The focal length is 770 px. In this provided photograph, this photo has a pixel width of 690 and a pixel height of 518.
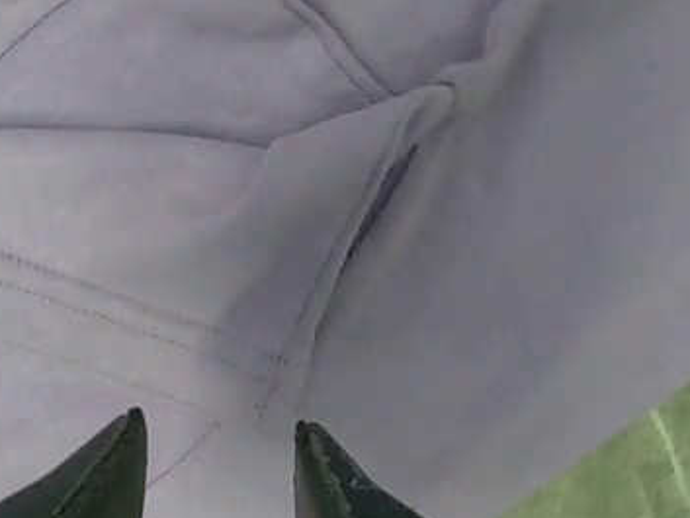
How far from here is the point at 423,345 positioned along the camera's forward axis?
0.20 metres

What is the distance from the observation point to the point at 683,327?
7.59 inches

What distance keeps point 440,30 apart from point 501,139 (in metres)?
0.03

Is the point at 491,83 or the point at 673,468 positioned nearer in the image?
the point at 491,83

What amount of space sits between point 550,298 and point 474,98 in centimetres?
5.1

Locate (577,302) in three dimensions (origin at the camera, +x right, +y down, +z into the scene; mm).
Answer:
(56, 11, 193)

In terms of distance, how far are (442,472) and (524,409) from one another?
0.090 feet

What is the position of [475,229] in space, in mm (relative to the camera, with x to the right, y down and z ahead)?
(31, -7, 191)

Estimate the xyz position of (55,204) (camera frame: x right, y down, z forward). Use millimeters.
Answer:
(-75, -14, 192)

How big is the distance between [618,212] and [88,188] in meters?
0.13

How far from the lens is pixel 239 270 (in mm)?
195

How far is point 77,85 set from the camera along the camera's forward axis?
188mm

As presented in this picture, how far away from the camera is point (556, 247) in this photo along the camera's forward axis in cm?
19.1

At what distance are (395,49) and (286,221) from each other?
0.153 ft

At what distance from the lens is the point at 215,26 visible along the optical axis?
182 millimetres

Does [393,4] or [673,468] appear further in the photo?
[673,468]

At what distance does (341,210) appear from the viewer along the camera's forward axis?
187 mm

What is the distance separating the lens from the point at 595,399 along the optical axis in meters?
0.20

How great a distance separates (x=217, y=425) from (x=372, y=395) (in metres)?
0.04

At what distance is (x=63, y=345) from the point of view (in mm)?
201

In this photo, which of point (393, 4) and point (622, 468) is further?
point (622, 468)
